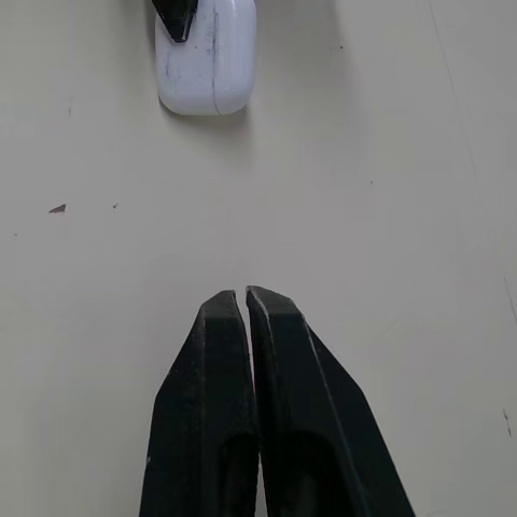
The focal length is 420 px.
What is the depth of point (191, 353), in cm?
7.2
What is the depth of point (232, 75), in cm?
17.1
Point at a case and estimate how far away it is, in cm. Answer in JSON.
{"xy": [207, 59], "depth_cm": 17.1}
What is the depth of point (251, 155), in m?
0.196
